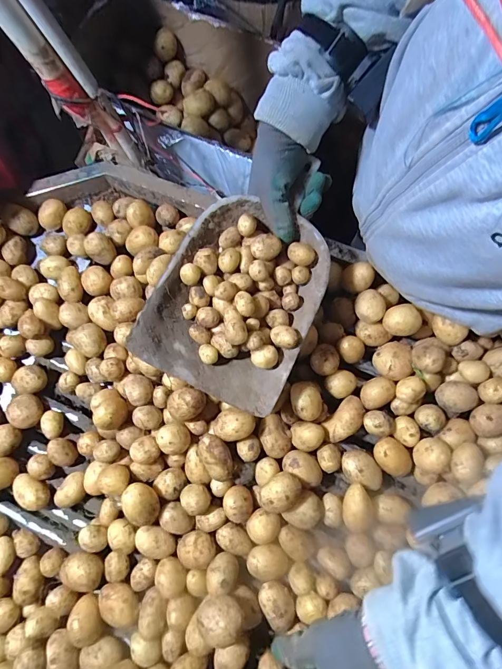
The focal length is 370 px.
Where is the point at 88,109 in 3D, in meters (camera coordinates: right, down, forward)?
(-0.220, -0.304, 0.498)

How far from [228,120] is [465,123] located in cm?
65.5

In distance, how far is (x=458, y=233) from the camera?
281 millimetres

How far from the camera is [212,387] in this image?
433 mm

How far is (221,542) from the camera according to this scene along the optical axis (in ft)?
1.575

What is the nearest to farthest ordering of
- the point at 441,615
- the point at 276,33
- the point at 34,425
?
the point at 441,615
the point at 34,425
the point at 276,33

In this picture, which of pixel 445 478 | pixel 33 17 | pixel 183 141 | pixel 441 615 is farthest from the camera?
pixel 183 141

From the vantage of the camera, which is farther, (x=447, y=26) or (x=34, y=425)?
(x=34, y=425)

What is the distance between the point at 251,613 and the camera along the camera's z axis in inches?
17.51

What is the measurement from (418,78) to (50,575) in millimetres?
672

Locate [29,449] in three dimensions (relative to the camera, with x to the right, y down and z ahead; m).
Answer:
(-0.330, 0.172, 0.550)

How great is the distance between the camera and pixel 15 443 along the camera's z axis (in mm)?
529

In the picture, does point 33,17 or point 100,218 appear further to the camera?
point 100,218

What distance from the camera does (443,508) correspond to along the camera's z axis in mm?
367

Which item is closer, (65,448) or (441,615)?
(441,615)

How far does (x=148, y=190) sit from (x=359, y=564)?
2.014 ft

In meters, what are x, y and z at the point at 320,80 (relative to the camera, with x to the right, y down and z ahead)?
(0.074, -0.269, 0.391)

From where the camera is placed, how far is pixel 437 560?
339 mm

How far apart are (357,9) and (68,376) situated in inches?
22.01

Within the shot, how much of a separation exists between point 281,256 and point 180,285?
0.135 metres

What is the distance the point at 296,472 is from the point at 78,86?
22.43 inches

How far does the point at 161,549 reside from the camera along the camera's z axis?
474 millimetres

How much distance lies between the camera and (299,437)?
487 millimetres
